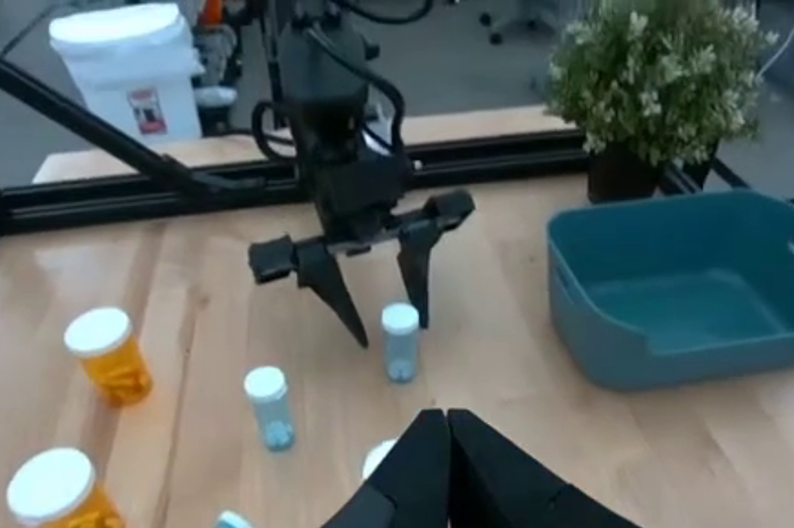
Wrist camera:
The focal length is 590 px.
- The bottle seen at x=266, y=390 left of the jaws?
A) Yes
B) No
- A
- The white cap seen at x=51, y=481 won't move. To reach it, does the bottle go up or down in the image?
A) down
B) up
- A
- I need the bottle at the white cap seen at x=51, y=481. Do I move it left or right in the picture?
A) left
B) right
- A
